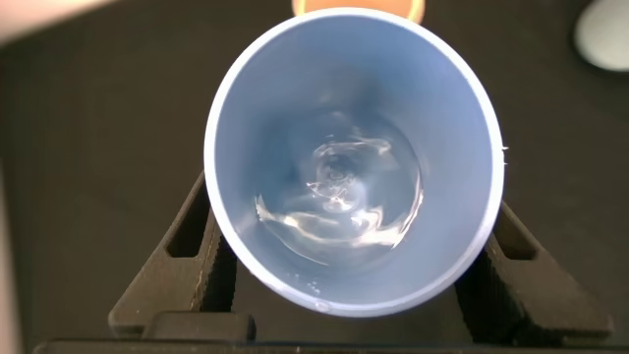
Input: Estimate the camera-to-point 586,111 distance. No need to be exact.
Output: 11 inches
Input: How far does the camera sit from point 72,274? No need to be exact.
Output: 11 inches
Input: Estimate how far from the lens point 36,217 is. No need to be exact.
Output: 12 inches
